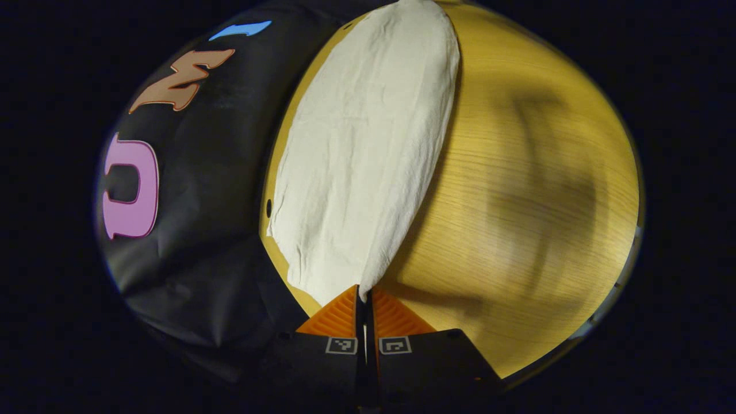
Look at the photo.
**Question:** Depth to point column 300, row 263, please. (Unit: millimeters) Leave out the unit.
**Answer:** 245

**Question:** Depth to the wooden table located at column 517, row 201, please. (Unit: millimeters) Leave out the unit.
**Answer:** 80

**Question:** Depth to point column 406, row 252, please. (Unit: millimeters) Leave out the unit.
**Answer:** 137

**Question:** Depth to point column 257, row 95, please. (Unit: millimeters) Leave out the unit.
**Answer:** 396

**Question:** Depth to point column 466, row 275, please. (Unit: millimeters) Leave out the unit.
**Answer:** 101

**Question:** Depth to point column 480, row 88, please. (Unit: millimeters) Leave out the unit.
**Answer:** 87

